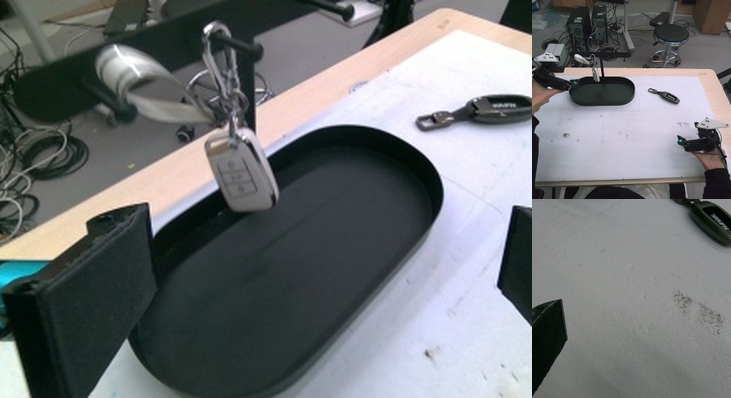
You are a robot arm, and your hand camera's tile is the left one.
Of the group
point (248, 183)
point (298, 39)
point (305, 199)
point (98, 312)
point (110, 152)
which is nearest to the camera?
point (98, 312)

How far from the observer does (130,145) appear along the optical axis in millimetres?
1371

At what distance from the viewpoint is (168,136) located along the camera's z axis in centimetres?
139.4

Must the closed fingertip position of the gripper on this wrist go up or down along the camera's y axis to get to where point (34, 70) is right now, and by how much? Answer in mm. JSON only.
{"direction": "up", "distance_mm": 57}

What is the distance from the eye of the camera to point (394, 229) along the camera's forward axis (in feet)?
1.038

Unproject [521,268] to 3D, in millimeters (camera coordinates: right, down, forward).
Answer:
(63, 17, 84)

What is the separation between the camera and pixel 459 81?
47.1cm

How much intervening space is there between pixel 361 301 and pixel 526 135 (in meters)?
0.312

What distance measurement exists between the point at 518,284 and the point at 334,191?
264 mm

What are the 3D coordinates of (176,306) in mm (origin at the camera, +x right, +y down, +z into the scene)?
(-67, 82, 280)

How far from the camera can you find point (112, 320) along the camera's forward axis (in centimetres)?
7.4

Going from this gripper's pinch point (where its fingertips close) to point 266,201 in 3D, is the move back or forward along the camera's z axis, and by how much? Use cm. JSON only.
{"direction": "forward", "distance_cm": 15.0}

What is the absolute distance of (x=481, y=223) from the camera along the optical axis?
1.045 feet

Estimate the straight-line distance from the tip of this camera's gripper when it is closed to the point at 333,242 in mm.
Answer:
206

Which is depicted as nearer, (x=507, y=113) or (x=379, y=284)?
(x=379, y=284)

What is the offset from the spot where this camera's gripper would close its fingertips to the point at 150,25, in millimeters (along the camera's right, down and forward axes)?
(-71, -86, 55)

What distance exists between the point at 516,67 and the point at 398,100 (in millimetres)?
210

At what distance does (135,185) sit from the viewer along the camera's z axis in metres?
0.393

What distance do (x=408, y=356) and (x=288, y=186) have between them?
0.181 metres

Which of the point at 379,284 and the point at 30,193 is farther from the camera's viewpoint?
the point at 30,193

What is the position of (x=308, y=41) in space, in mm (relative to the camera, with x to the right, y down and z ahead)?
(221, -811, 1839)

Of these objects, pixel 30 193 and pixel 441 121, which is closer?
pixel 441 121

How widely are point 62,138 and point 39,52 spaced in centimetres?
37.2

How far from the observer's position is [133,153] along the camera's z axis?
52.86 inches

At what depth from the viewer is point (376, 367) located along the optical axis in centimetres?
24.4

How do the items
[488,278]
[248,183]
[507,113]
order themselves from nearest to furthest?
[248,183]
[488,278]
[507,113]

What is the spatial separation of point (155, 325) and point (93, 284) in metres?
0.222
